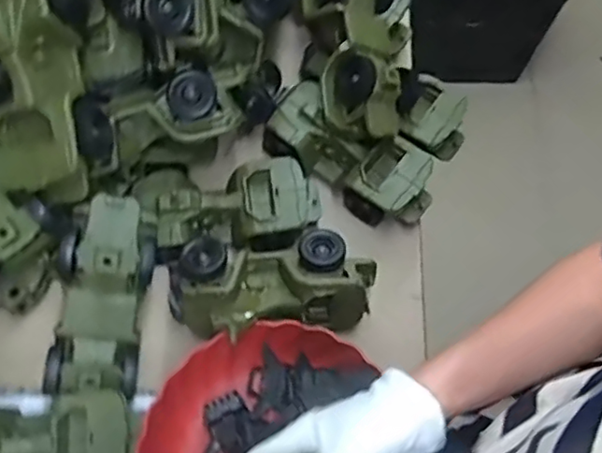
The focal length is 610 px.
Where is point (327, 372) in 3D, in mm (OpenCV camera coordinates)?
(25, 138, 582)

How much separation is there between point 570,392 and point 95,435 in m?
0.384

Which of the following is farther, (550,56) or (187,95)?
(550,56)

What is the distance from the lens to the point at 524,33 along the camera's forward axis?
1.298 m

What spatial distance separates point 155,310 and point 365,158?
26.6 cm

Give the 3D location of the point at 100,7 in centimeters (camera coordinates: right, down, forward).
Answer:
(-18.6, -20.2, 57.0)

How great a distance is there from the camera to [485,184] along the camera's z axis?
167.0cm

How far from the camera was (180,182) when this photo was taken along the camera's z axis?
625 millimetres

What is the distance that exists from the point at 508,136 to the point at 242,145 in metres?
1.086

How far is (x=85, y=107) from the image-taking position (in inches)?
19.86

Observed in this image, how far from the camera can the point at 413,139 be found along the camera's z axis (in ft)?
2.082

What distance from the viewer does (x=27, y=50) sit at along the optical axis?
48.3 cm

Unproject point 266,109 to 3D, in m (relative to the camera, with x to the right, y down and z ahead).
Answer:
(-0.035, -0.121, 0.640)

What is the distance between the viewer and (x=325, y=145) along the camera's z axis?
2.149ft

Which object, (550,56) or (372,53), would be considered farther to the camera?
(550,56)

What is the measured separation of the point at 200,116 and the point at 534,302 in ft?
1.068

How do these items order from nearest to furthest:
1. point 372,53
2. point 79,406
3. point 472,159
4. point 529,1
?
point 79,406 < point 372,53 < point 529,1 < point 472,159

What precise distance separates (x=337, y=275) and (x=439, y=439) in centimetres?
21.4

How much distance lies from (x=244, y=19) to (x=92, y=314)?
308mm

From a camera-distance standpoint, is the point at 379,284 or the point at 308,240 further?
the point at 379,284

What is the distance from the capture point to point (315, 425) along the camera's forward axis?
40.5 cm

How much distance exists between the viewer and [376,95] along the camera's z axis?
0.587 m

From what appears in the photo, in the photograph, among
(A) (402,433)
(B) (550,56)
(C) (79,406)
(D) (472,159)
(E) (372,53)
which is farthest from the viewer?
(D) (472,159)
